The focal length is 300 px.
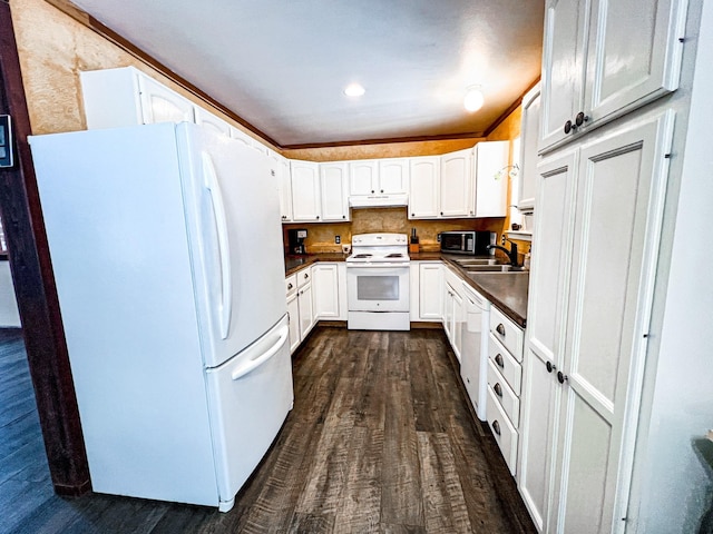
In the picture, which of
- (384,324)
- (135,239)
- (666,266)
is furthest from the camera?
(384,324)

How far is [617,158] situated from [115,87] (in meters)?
2.11

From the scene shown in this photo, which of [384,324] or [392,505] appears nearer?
[392,505]

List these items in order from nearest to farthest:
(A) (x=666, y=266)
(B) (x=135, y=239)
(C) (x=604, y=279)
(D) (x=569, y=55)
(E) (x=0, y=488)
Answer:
(A) (x=666, y=266)
(C) (x=604, y=279)
(D) (x=569, y=55)
(B) (x=135, y=239)
(E) (x=0, y=488)

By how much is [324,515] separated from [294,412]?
32.1 inches

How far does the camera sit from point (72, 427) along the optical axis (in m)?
1.44

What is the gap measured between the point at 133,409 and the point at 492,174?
11.0 ft

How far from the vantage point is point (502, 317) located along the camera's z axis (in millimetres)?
1542

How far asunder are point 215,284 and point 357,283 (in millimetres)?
2364

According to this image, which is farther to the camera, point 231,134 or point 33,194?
point 231,134

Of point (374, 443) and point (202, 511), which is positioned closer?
point (202, 511)

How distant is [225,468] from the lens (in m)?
1.37

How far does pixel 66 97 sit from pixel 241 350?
151 cm

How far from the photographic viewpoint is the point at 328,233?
13.8ft

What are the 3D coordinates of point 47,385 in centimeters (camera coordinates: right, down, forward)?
(-144, 55, 141)

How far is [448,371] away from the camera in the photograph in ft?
8.62

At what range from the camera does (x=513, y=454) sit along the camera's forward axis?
1.41 meters

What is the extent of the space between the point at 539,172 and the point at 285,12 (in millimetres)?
1468

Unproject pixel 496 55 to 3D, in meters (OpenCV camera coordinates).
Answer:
(0.92, -1.39, 1.98)

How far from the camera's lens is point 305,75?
85.8 inches

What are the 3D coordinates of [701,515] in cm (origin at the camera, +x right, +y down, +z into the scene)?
(79, 57, 69)

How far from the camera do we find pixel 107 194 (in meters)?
1.24

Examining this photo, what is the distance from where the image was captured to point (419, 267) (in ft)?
11.4
